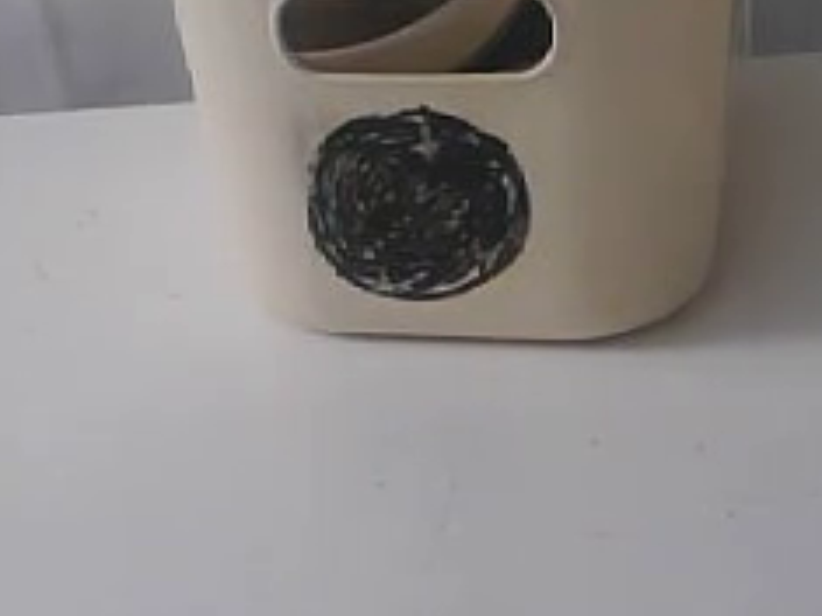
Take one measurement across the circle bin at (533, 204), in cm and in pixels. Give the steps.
Actual size ≈ 15.5 cm
Opposite edges: (180, 21), (729, 21)
Size in the image = 729 - 180 = 549 px
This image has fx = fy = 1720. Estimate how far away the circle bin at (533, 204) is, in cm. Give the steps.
Depth = focal length · actual size / size in the image = 1720 · 15.5 / 549 = 48.6 cm
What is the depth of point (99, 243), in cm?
61.9
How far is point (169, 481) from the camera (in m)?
0.482
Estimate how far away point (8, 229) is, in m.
0.638
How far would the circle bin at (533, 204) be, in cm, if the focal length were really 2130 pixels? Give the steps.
Depth = focal length · actual size / size in the image = 2130 · 15.5 / 549 = 60.1 cm
